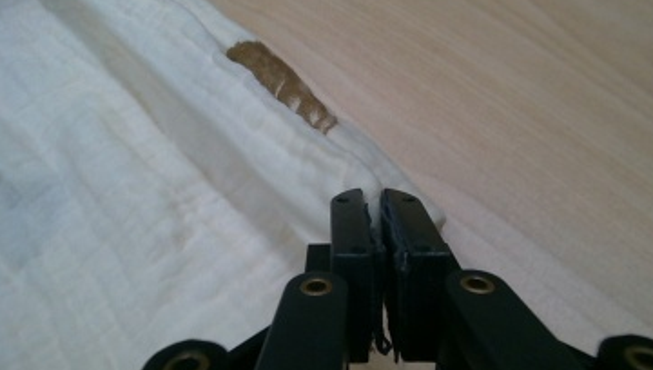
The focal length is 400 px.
From the camera, how far is pixel (340,104)? Reply in plain English.

It's roughly 172 mm from the lens.

what's the real distance pixel (485,116) to the cloth at (91,213)
Reply in plain English.

Around 163 mm.

Given pixel (53,214) and pixel (71,9), return the one closer to the camera. Reply in plain English.

Going with pixel (53,214).

